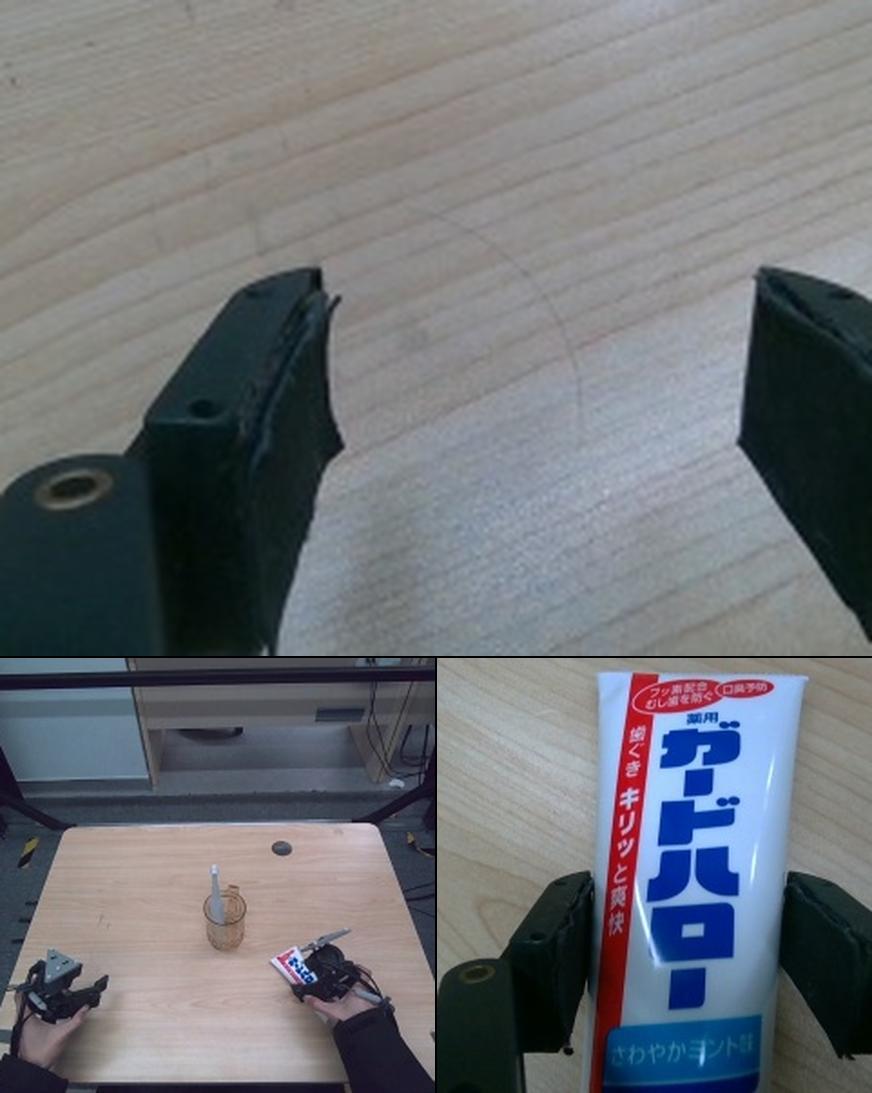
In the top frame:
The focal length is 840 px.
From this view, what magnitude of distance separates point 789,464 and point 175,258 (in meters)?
0.118

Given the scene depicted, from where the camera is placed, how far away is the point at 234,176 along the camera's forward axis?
0.173m

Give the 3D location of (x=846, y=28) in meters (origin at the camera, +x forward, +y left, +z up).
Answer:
(0.182, -0.092, 0.067)

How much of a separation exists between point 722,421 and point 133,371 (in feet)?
0.343

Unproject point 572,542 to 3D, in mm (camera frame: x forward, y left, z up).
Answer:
(135, -22, -34)

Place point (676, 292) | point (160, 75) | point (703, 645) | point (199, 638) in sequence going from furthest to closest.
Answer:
point (160, 75) → point (676, 292) → point (703, 645) → point (199, 638)

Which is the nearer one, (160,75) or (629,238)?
(629,238)

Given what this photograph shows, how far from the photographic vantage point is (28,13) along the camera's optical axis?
0.199 m

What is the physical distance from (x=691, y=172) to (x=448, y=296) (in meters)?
0.056

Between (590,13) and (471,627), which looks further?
(590,13)

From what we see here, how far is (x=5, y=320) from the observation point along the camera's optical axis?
0.161 m

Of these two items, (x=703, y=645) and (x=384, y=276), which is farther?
(x=384, y=276)

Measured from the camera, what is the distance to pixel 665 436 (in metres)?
0.142

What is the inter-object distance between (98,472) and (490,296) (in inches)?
3.74

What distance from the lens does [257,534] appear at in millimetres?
76

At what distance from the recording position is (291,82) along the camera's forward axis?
0.603ft

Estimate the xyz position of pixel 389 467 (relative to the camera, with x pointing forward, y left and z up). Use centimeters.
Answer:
(14.3, 0.8, -2.3)

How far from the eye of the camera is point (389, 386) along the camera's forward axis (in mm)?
150

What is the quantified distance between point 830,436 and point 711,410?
0.201ft

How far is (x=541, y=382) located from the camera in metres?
0.148

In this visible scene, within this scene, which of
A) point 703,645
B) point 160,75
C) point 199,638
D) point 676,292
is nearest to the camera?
point 199,638

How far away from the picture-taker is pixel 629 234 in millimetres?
161

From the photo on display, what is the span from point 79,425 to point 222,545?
88mm
